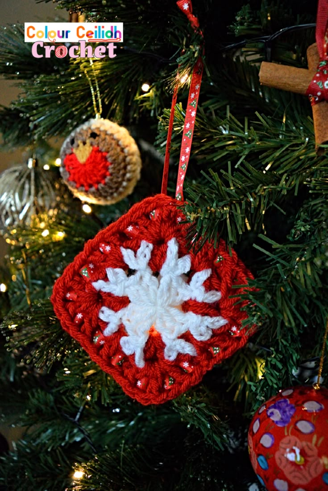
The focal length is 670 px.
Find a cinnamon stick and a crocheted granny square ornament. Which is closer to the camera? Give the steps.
Cinnamon stick: at (284, 77), depth: about 38.8 cm
Crocheted granny square ornament: at (153, 303), depth: about 43.2 cm
Compare the depths: 38.8 < 43.2
Closer: cinnamon stick
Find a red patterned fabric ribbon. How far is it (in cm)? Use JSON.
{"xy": [189, 126], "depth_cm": 42.2}
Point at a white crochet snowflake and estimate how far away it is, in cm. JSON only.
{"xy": [158, 302], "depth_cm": 43.0}
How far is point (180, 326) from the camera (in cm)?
43.1
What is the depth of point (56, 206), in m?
0.611
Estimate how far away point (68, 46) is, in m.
0.493
